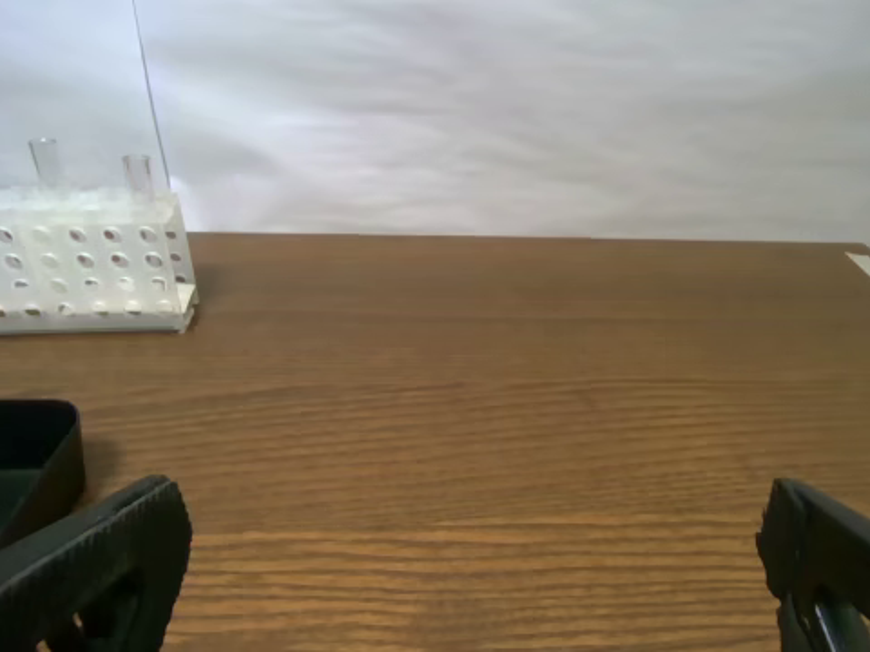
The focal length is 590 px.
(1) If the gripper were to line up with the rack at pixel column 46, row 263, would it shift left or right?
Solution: I'd say left.
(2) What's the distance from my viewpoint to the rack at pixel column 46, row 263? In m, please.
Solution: Roughly 0.402m.
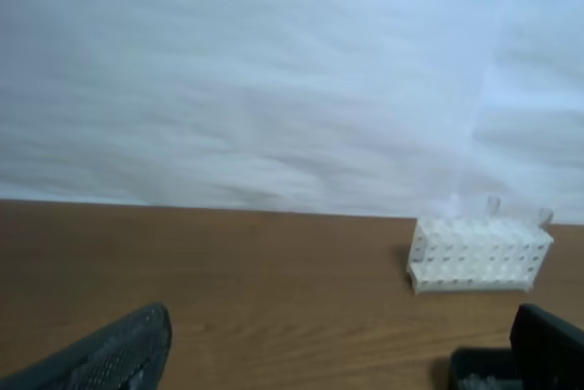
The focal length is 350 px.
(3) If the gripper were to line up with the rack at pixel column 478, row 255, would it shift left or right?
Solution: I'd say right.
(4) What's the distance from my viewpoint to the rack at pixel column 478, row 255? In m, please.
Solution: Roughly 0.473m.
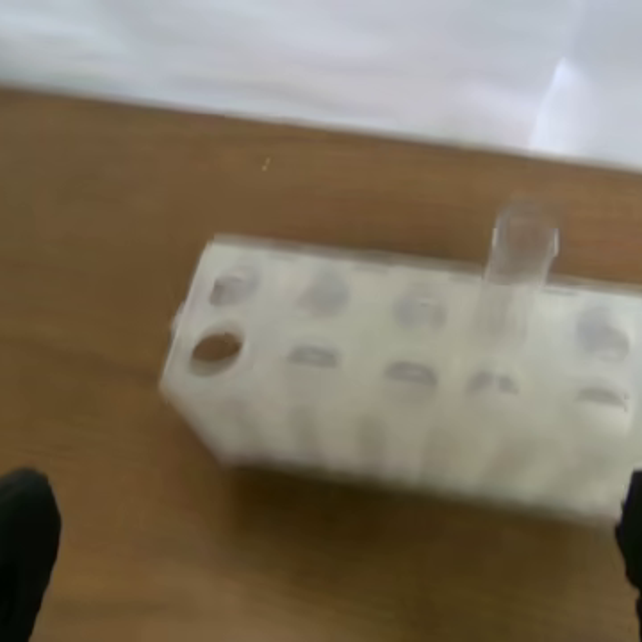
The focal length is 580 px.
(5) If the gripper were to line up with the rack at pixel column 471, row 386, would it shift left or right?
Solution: I'd say right.
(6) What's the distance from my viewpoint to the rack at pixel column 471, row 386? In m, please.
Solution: Roughly 0.177m.
